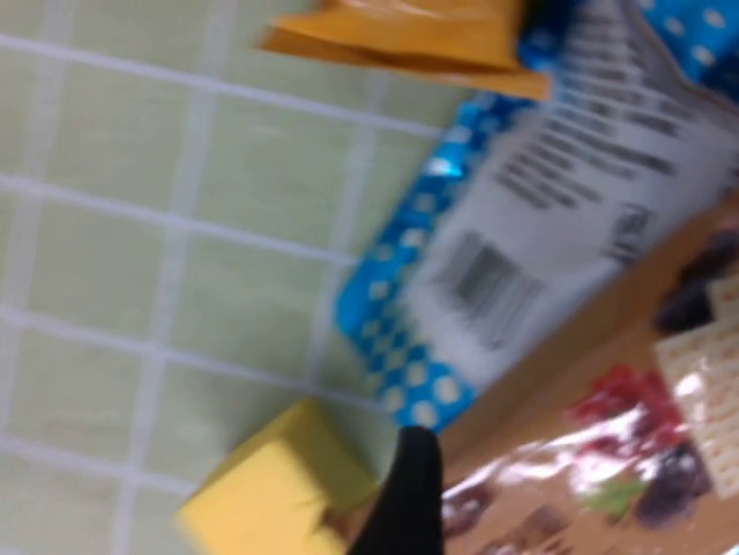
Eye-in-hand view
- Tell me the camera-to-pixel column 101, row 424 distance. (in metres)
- 0.228 m
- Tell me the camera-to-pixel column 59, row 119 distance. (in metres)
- 0.216 m
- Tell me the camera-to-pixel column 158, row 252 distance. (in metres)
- 0.218 m
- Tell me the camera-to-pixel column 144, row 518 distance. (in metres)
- 0.234 m
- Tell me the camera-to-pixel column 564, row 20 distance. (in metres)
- 0.177 m
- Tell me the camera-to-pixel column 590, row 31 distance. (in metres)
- 0.172 m
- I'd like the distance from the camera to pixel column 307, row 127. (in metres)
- 0.207 m
